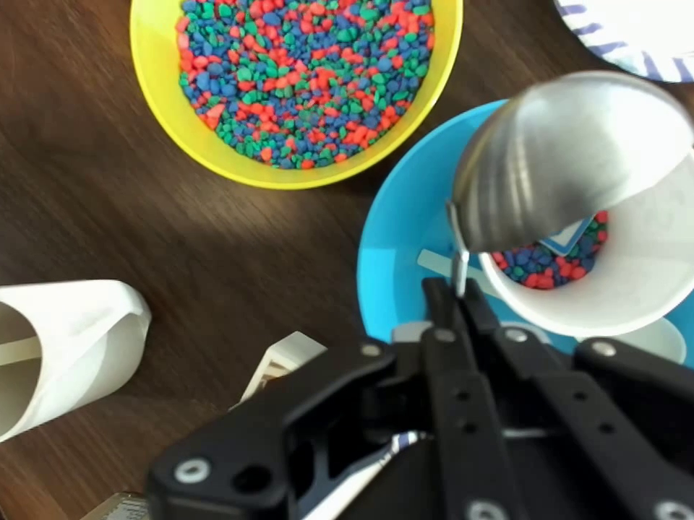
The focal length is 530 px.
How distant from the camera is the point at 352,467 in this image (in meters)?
0.117

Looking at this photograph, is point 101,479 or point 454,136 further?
point 101,479

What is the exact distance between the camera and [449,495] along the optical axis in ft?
0.235

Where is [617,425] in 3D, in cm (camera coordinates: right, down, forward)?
(4.6, 2.8, 8.9)

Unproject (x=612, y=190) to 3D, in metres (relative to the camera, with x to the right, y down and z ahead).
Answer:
(0.064, -0.017, 0.126)

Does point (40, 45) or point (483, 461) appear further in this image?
point (40, 45)

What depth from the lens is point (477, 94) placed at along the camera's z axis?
1.059 ft

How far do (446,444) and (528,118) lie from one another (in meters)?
0.084

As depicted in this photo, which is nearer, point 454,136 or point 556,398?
point 556,398

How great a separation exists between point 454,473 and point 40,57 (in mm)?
410

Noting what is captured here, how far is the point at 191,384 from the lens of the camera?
0.356 metres

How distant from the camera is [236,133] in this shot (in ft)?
1.007

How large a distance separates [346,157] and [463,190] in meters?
0.163

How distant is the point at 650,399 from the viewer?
0.108m

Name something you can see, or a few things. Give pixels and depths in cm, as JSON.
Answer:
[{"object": "yellow bowl", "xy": [220, 162], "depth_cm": 28.6}, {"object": "coffee cup", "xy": [666, 245], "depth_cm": 21.9}, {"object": "silver ladle", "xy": [561, 156], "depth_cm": 12.7}]

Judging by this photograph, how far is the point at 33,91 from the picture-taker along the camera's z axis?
0.372 metres

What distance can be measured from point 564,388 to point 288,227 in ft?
0.853

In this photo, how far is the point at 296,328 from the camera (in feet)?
1.126
